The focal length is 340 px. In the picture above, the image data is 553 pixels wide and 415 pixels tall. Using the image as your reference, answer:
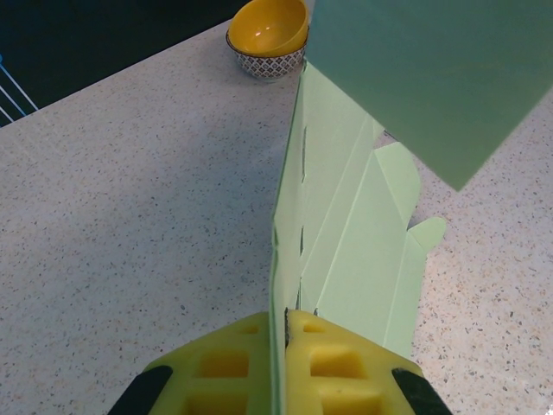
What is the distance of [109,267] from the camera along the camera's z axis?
35.1 cm

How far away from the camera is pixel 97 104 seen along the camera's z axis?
19.67 inches

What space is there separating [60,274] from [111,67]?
348mm

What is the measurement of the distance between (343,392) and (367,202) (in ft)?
0.702

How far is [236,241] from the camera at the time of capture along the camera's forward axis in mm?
358

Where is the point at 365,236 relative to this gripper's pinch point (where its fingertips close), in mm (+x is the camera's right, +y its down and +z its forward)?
(65, -12, 158)

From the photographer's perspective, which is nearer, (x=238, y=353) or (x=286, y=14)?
(x=238, y=353)

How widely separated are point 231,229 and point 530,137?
380 mm

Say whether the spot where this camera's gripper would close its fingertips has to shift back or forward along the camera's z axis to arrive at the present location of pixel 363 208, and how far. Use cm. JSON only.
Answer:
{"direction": "forward", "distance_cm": 15.8}

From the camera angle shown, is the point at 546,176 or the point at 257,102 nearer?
the point at 546,176

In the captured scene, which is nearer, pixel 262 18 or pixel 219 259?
pixel 219 259

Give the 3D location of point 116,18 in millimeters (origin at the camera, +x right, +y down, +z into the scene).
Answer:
(-239, -280, 495)

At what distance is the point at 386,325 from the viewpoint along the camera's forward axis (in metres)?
0.266

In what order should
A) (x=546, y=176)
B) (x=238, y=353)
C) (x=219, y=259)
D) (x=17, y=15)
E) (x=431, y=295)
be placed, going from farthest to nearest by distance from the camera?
1. (x=17, y=15)
2. (x=546, y=176)
3. (x=219, y=259)
4. (x=431, y=295)
5. (x=238, y=353)

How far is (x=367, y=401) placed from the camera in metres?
0.057

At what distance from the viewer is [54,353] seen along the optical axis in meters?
0.307

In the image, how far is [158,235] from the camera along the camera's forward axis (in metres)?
0.369

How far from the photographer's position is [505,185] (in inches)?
14.70

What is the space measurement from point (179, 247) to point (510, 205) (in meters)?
0.359

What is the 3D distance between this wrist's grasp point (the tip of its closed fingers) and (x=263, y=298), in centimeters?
23.6

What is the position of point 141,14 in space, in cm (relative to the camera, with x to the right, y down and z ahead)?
(-20.8, -29.7, 51.4)

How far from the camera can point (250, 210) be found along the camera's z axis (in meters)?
0.378

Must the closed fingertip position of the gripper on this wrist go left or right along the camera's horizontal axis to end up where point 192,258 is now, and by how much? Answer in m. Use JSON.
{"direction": "left", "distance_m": 0.089}

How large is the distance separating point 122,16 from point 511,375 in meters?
0.640

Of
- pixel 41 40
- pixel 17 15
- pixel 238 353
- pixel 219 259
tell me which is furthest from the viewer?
pixel 41 40

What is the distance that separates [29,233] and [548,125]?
2.094 feet

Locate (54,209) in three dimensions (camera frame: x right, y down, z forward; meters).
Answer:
(-0.264, 0.003, 0.398)
